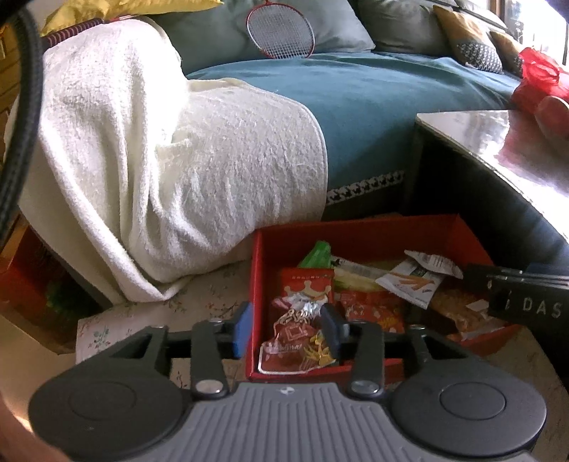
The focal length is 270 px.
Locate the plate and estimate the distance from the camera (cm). The camera can't see the plate from here.
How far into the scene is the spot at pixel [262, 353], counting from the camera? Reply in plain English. From the lens, the spot at pixel [262, 353] is about 20.4 centimeters away.
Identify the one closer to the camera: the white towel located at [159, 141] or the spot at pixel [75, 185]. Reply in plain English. Comparing the white towel located at [159, 141] and the spot at pixel [75, 185], the smaller distance from the camera belongs to the spot at pixel [75, 185].
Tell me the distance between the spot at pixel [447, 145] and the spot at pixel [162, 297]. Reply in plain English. The distance from the spot at pixel [447, 145] to the spot at pixel [162, 297] is 42.0 centimeters.
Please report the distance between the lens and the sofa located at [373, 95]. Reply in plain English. Relative to the camera, the sofa located at [373, 95] sits at a depth of 32.8 centimeters.
